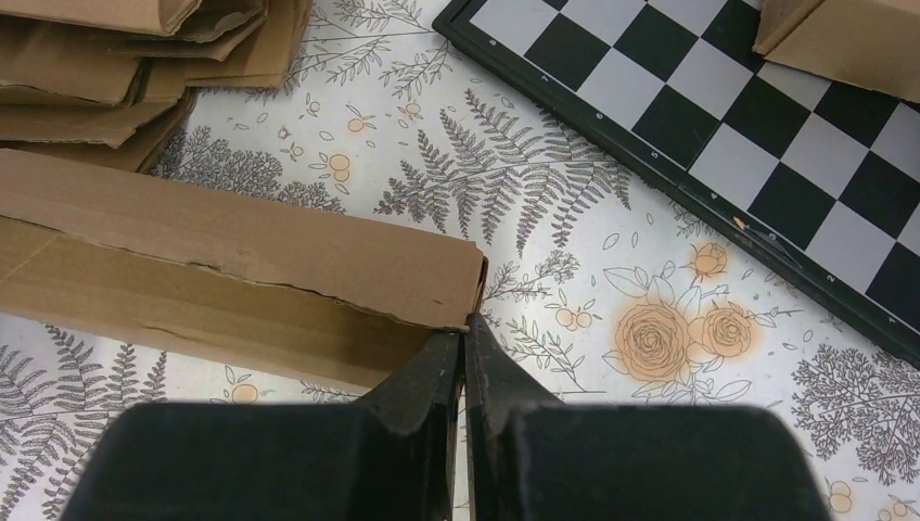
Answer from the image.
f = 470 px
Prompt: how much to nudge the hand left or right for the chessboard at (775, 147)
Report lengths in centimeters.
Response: 16.6 centimeters right.

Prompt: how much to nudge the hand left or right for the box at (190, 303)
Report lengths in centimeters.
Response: 8.7 centimeters left.

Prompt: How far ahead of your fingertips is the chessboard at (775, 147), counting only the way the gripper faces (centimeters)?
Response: 12.6 centimeters.

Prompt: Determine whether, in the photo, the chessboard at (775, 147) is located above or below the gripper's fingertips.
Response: Above.

